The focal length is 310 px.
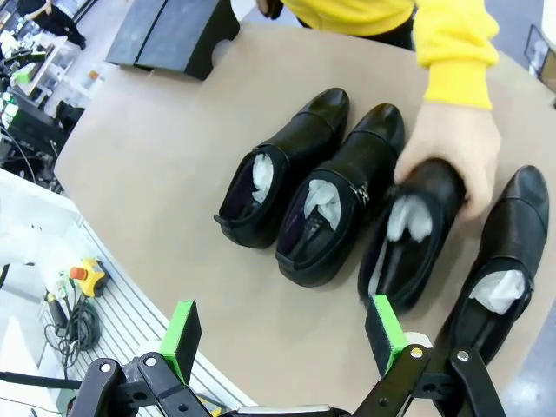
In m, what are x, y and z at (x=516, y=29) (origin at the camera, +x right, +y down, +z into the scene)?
(1.332, -1.035, 1.167)

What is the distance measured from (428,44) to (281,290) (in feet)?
1.16

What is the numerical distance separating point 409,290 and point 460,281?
142 millimetres

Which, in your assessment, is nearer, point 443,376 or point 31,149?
point 443,376

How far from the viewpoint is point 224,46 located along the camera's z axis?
630 millimetres

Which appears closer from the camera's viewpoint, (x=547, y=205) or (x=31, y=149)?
(x=547, y=205)

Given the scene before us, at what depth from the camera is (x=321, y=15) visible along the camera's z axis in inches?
23.30

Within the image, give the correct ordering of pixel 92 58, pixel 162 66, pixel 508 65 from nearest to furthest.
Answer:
pixel 508 65 → pixel 162 66 → pixel 92 58

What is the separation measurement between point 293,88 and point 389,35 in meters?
0.36

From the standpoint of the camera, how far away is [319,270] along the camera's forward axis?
1.142 feet

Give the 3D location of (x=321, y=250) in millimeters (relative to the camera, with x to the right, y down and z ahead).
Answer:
(49, 40, 349)

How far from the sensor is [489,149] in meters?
0.25

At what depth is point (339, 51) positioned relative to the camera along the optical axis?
20.15 inches

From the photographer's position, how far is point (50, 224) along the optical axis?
0.78 m

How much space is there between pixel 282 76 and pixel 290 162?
24.4 centimetres

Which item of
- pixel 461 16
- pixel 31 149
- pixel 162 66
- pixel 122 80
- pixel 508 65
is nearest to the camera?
pixel 461 16

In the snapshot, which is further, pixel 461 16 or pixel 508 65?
pixel 508 65

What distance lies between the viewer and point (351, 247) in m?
0.37

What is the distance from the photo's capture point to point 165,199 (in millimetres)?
570

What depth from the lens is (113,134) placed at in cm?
72.2

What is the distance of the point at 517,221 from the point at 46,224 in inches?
42.32

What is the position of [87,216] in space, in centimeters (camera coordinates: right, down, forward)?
(-46.1, 0.4, 66.8)

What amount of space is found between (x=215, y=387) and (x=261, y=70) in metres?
0.63
